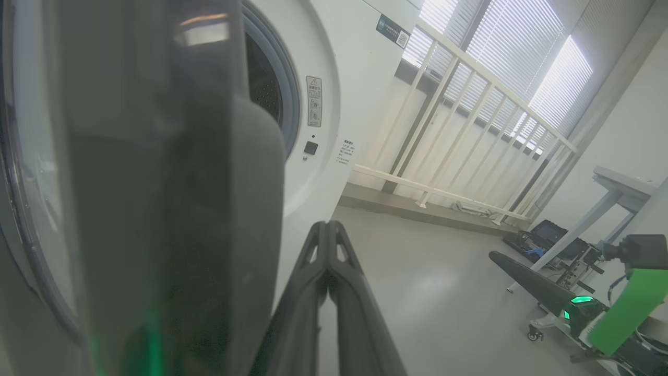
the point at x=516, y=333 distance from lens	1.0 m.
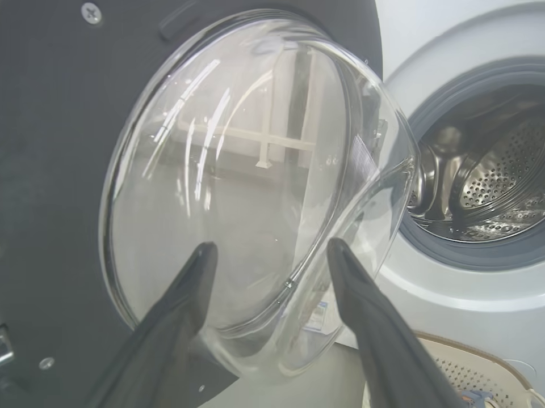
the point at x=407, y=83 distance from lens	0.4 m.
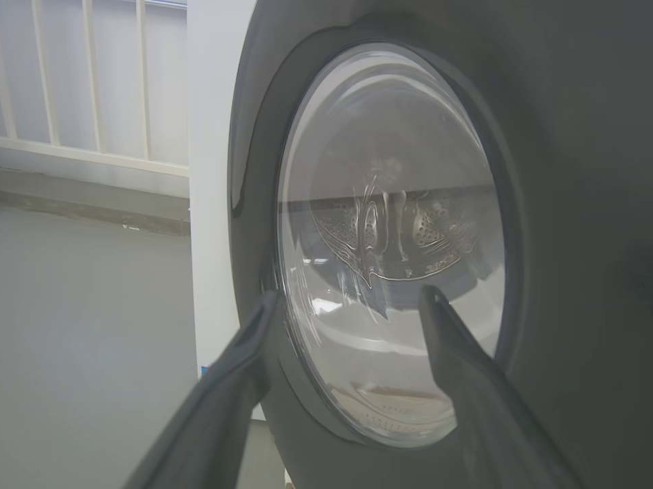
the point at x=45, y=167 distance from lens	1.3 m.
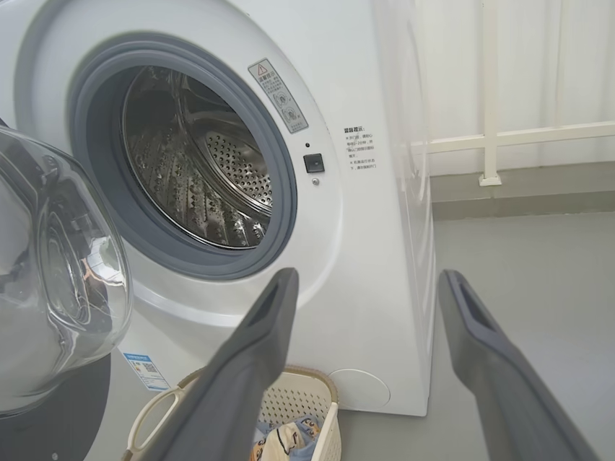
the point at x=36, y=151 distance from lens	0.4 m.
